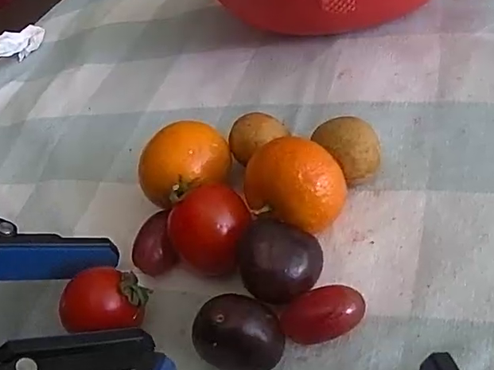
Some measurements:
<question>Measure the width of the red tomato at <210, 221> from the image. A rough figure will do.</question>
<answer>3 centimetres</answer>
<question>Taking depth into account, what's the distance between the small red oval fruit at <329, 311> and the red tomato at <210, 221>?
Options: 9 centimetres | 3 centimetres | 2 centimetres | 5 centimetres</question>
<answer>5 centimetres</answer>
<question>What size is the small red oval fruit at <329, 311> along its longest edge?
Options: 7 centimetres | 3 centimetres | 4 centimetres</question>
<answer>3 centimetres</answer>
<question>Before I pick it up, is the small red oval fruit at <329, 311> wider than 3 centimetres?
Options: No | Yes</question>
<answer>No</answer>
